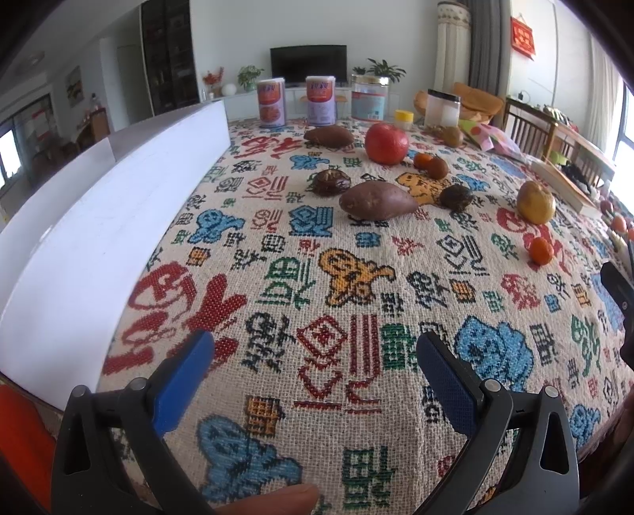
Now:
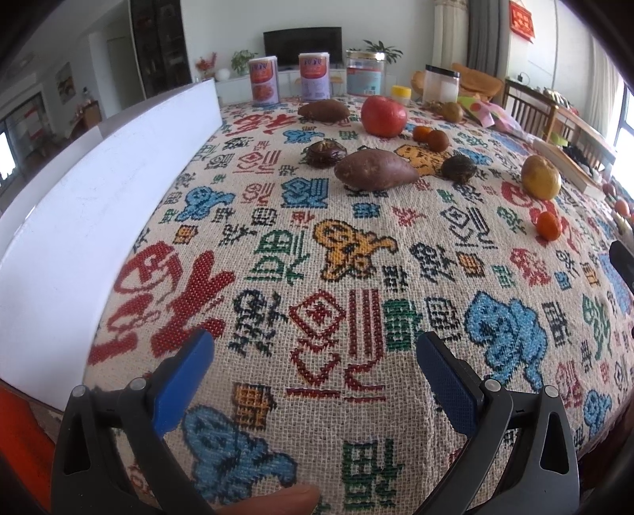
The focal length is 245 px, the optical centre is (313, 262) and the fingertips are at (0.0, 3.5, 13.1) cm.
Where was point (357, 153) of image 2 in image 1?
[360, 185]
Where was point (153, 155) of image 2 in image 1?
[166, 176]
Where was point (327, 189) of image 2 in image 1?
[332, 218]
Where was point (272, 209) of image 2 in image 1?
[281, 237]
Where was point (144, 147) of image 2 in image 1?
[158, 169]
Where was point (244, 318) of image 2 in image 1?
[255, 338]
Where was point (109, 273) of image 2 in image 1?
[123, 290]
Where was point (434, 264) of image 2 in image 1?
[429, 291]
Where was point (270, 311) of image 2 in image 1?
[279, 333]
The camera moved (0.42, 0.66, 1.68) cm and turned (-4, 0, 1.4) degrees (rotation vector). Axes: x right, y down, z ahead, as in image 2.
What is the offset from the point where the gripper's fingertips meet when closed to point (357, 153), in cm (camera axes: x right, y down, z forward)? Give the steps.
In image 1: (360, 185)
Lens distortion: too large to triangulate
Depth: about 19.0 cm
Right of the camera: about 3.7 cm
Down from the camera: about -9.2 cm
Offset = (right, down, depth) - fingertips = (3.7, -9.2, 19.0) - (0.0, 3.5, 13.1) = (3.7, -12.7, 5.9) cm
Between the fingers? no
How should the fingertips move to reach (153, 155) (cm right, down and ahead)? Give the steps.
In image 1: (166, 176)
Lens distortion: too large to triangulate
Depth: about 20.0 cm
Right of the camera: about -17.0 cm
Down from the camera: about -11.3 cm
Offset = (right, down, depth) - fingertips = (-17.0, -11.3, 20.0) - (0.0, 3.5, 13.1) = (-17.0, -14.8, 6.9) cm
Between the fingers? no
